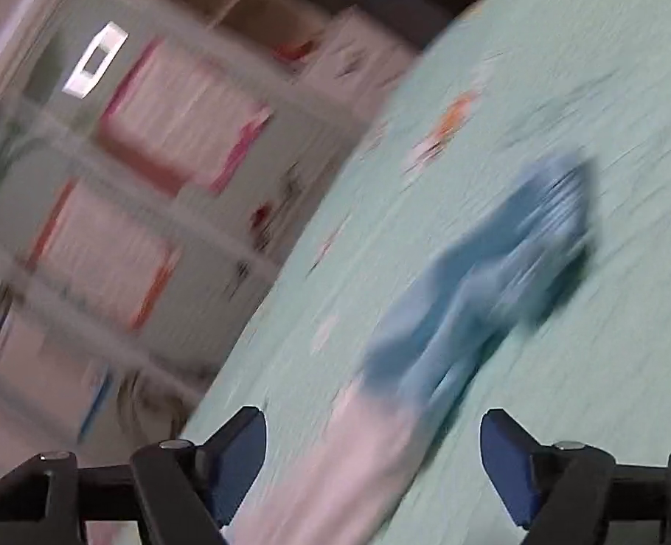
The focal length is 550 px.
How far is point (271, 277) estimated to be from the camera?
7.426 feet

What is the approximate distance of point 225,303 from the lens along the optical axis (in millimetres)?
2287

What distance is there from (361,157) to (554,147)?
2.862ft

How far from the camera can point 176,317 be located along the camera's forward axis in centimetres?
229.0

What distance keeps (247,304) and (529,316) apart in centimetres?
214.8

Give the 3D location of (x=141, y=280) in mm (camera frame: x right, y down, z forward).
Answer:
(-832, 31, 2253)

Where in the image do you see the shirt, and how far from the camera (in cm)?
(346, 487), 22.2 cm

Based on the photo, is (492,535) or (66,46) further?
(66,46)

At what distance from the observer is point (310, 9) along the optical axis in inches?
101.11

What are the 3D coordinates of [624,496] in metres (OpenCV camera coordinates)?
(0.046, 0.036, 0.075)

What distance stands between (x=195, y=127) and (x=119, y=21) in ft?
1.950

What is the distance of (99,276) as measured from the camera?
2240 millimetres

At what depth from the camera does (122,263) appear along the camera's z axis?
2.235 metres

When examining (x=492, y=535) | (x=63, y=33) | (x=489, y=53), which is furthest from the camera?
(x=63, y=33)

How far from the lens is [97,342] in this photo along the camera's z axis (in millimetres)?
2273

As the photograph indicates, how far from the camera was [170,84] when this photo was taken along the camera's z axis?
208.2 centimetres

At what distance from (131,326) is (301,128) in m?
1.111

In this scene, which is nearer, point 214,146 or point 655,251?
point 655,251
